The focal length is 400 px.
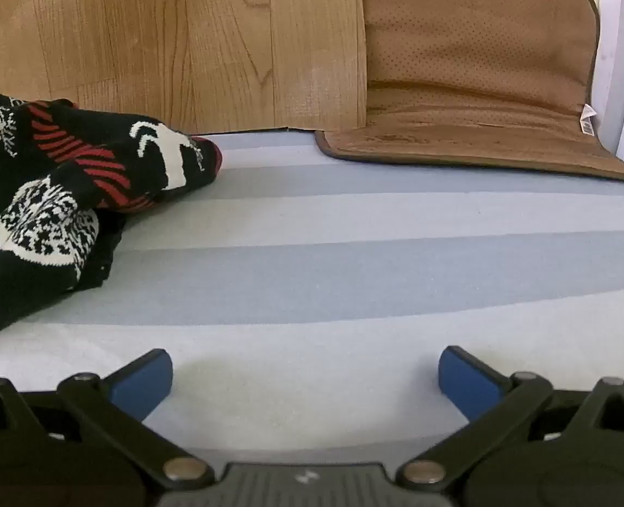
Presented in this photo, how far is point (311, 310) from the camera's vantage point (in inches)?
6.99

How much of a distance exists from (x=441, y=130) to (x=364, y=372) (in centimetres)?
32.2

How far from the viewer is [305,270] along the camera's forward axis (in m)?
0.202

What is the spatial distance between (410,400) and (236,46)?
37.7 centimetres

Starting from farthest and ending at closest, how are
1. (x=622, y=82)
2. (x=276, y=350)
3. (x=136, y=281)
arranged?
(x=622, y=82) → (x=136, y=281) → (x=276, y=350)

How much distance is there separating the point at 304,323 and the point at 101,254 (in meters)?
0.122

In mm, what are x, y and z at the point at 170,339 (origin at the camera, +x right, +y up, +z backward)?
(-59, -36, -161)

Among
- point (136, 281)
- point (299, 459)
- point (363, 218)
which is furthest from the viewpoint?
point (363, 218)

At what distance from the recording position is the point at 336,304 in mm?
180

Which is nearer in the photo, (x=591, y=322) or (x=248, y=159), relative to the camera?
(x=591, y=322)

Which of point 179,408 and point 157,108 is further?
point 157,108

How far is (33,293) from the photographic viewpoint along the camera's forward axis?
0.162 meters

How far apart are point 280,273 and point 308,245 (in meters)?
0.029

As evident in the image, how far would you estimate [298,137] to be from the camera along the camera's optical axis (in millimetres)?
397

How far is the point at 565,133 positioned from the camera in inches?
17.41

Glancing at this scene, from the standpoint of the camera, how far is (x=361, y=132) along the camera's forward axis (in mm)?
392

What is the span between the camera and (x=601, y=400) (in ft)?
0.215

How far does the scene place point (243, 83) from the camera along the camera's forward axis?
0.397m

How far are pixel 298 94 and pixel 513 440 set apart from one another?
15.68 inches

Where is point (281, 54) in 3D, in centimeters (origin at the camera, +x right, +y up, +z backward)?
(-3.1, 20.7, -38.4)

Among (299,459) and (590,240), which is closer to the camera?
(299,459)

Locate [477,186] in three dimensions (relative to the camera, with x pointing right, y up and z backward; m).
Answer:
(0.127, 0.052, -0.291)

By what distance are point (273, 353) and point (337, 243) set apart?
8.6 centimetres
